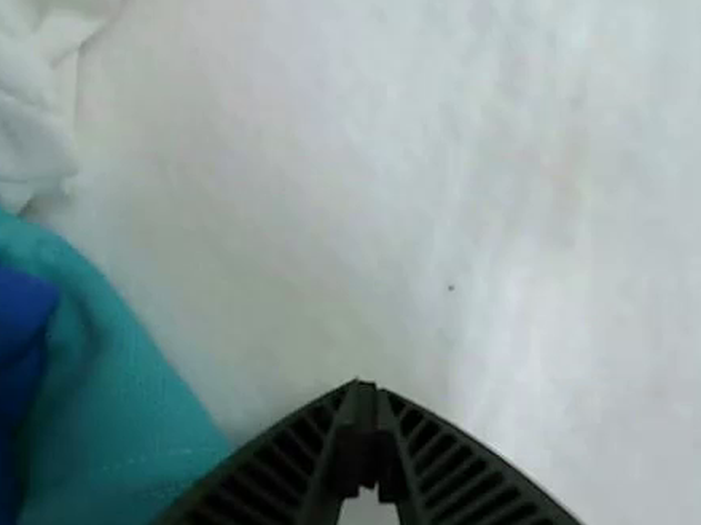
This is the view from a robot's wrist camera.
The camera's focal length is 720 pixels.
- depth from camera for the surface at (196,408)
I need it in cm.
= 14.0
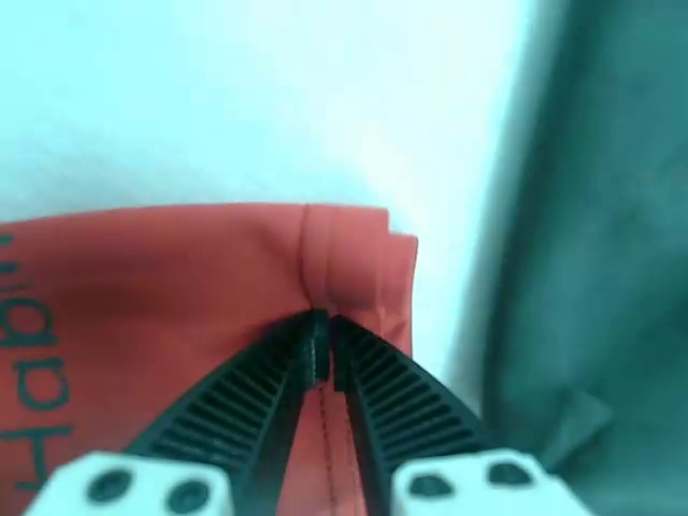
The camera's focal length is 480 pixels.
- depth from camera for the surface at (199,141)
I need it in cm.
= 11.0
